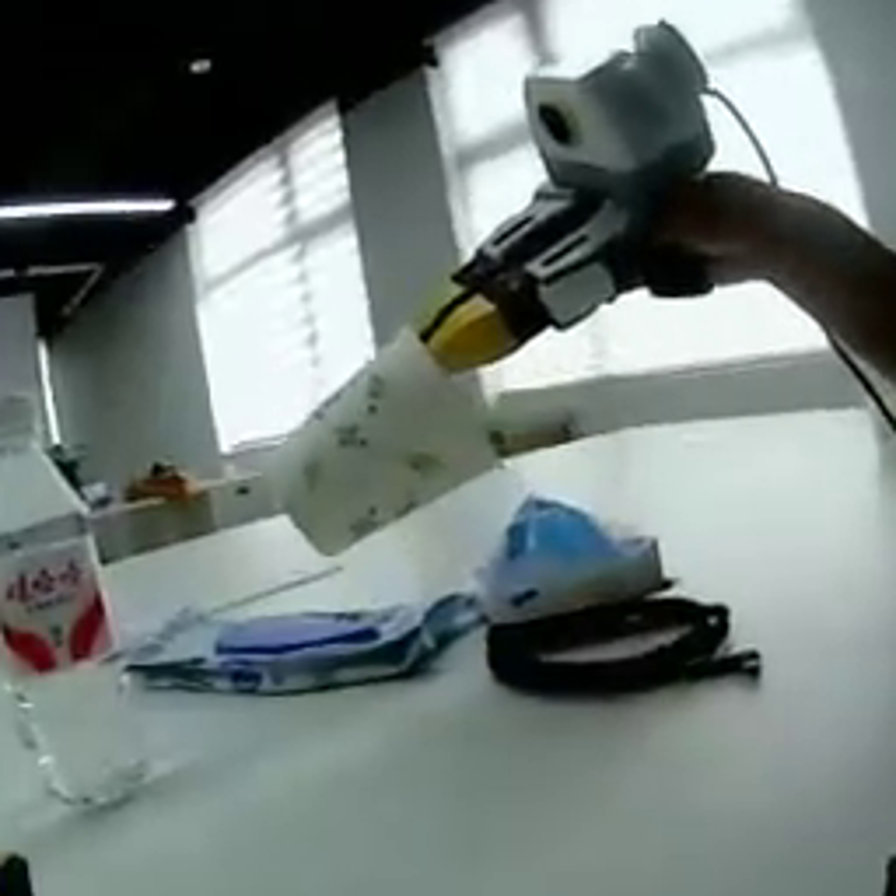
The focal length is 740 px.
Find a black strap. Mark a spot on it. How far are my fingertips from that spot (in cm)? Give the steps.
Where the fingertips would meet: at (463, 807), depth ≈ 12.4 cm
Black strap: at (540, 656), depth ≈ 37.6 cm
Ahead = object depth − fingertip depth = 37.6 − 12.4 = 25.2 cm
Right of the fingertips ≈ 3.5 cm
Down from the fingertips ≈ 1.8 cm
Straight-line distance = √(ahead² + right² + down²) = √(25.2² + 3.5² + 1.8²) = 25.5 cm
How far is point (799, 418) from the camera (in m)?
1.625
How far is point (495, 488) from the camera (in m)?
1.190
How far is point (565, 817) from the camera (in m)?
0.232
